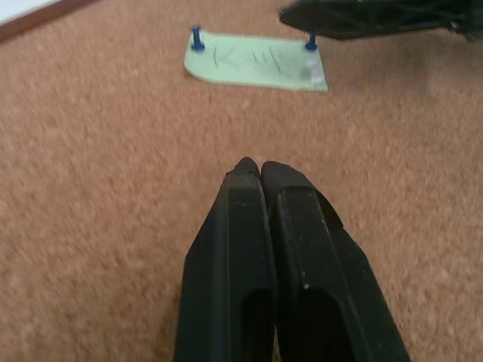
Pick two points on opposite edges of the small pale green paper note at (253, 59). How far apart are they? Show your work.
Actual size: about 7.3 cm
Edges: (186, 54), (322, 66)
Size in the image = sqrt((322 - 186)^2 + (66 - 54)^2) = 137 px
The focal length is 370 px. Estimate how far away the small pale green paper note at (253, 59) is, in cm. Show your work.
Depth = focal length * actual size / size in the image = 370 * 7.3 / 137 = 19.7 cm
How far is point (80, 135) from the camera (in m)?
0.148
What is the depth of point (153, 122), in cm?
15.6
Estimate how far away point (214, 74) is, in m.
0.185
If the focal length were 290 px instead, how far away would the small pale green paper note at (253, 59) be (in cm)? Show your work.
Depth = focal length * actual size / size in the image = 290 * 7.3 / 137 = 15.5 cm
